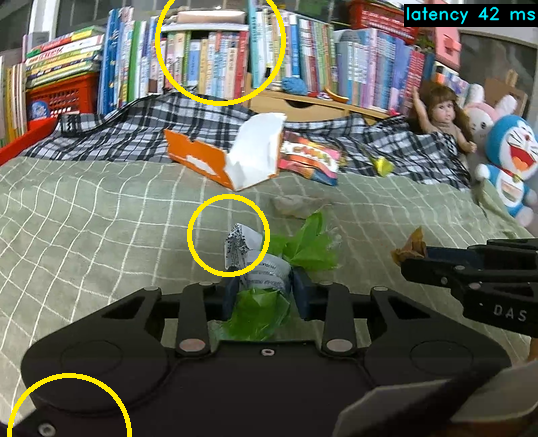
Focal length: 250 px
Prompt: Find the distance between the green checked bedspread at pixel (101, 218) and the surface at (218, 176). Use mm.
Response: 141

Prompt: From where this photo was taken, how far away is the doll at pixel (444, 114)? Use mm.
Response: 474

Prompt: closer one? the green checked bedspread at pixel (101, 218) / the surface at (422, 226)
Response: green checked bedspread at pixel (101, 218)

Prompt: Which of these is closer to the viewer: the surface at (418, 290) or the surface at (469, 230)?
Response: surface at (418, 290)

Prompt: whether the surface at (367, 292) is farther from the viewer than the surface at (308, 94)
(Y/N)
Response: N

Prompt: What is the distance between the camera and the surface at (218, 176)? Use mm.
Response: 285

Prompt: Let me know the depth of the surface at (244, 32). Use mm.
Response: 448

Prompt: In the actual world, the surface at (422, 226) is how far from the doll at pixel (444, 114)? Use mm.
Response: 392

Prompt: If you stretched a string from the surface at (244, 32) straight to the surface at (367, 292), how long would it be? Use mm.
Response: 545

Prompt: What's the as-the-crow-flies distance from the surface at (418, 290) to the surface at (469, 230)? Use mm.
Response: 214

